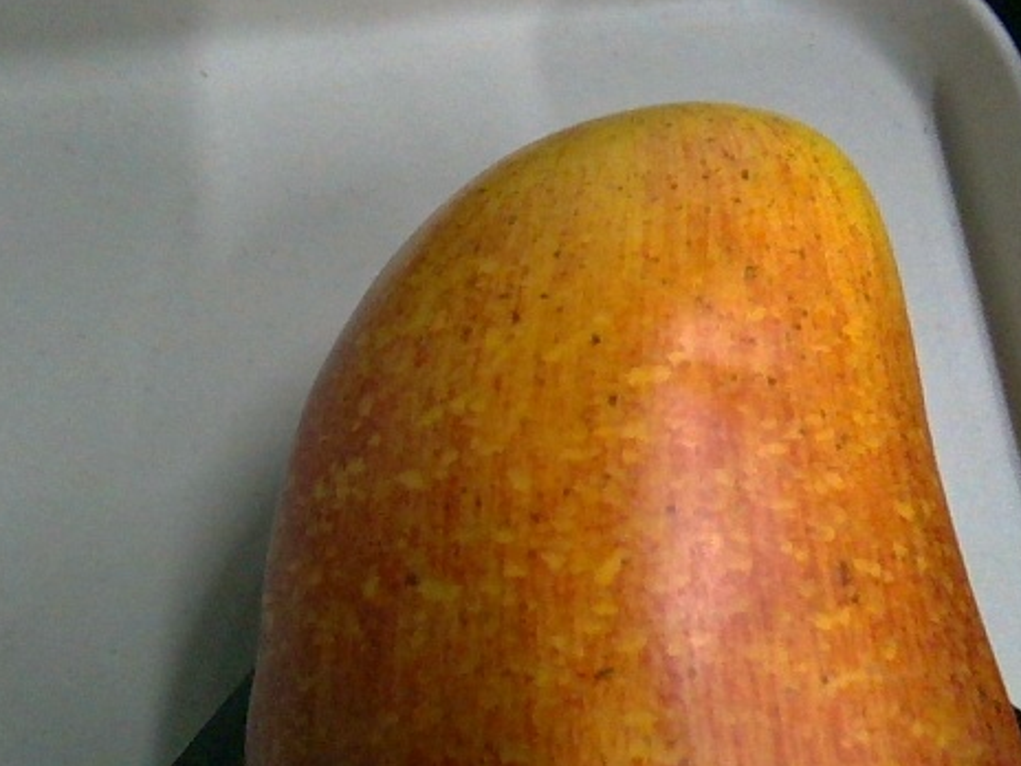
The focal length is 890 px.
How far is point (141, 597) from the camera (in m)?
0.114
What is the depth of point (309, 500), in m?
0.064
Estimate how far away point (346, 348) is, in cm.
6.9
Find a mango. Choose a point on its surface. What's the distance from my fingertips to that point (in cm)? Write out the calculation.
Where the fingertips would meet: at (583, 620), depth ≈ 10.0 cm
Mango: at (661, 580), depth ≈ 5.4 cm
Ahead = object depth - fingertip depth = 5.4 - 10.0 = -4.6 cm
Right of the fingertips ≈ 0.1 cm
Down from the fingertips ≈ -1.3 cm
Straight-line distance = √(ahead² + right² + down²) = √((-4.6)² + 0.1² + (-1.3)²) = 4.8 cm
